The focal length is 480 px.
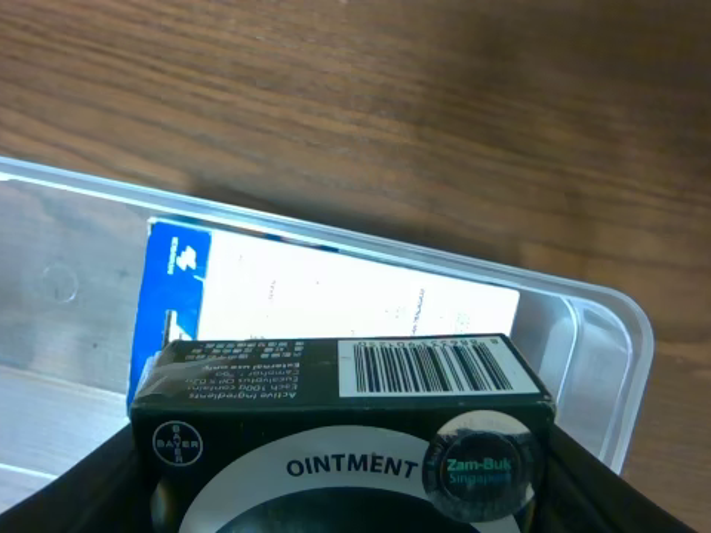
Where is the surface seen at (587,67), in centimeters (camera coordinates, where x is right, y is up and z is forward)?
(10.8, 9.3, 22.5)

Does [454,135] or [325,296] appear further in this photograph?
[454,135]

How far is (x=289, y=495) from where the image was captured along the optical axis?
71mm

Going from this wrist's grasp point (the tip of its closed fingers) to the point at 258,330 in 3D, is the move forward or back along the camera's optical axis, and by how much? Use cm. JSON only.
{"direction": "forward", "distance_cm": 11.8}

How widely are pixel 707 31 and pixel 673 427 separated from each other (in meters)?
0.195

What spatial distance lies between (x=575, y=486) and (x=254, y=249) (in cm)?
16.3

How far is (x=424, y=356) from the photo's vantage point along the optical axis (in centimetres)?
8.1

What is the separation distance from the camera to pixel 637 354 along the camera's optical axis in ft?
0.809

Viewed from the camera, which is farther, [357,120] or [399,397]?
[357,120]

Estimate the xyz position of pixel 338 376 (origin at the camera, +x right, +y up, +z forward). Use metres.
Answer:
(-0.003, -0.017, 0.076)

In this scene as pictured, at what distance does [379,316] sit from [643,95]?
16.2 centimetres

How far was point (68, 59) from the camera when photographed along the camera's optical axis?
228 millimetres

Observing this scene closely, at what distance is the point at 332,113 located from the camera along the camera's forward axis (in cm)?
23.0

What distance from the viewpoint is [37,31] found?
227 mm

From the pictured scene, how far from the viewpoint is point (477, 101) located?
22.8 centimetres

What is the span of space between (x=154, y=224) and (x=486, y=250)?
0.156 meters

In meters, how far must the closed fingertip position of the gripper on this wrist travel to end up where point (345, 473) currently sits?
0.025

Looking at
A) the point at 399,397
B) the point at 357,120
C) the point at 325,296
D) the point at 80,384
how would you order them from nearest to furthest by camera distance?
the point at 399,397, the point at 325,296, the point at 357,120, the point at 80,384

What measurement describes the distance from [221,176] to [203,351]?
168 mm

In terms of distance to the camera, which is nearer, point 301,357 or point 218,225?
point 301,357

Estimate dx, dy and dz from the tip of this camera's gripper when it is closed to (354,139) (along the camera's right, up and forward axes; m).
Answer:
(0.002, 0.096, 0.137)

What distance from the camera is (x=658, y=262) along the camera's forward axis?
239mm

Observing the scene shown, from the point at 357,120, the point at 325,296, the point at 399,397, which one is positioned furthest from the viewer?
the point at 357,120

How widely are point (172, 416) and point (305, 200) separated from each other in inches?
6.96

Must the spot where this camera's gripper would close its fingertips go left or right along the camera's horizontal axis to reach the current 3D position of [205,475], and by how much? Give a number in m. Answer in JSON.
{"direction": "left", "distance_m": 0.020}

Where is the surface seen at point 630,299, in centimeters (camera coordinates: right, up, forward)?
(13.8, -1.7, 24.3)

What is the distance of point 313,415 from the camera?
0.224ft
